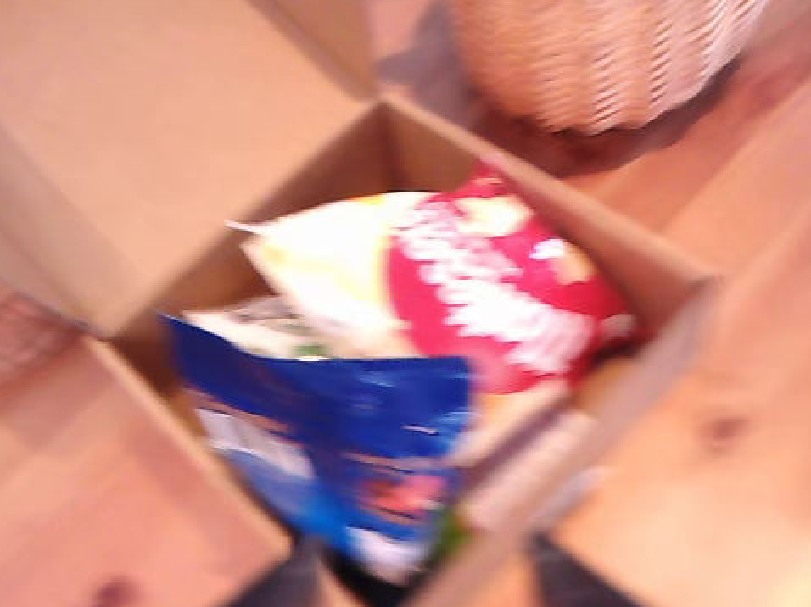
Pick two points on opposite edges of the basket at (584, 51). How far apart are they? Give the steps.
Actual size ≈ 15.1 cm
Opposite edges: (460, 53), (737, 53)
Size in pixels = 737 - 460 = 277 px
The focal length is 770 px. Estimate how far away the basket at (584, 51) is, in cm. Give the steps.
Depth = focal length * actual size / size in pixels = 770 * 15.1 / 277 = 42.0 cm
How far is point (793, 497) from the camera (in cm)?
33.2
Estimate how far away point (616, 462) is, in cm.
35.3
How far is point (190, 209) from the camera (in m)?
0.383
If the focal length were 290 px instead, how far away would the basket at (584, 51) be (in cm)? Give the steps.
Depth = focal length * actual size / size in pixels = 290 * 15.1 / 277 = 15.8 cm
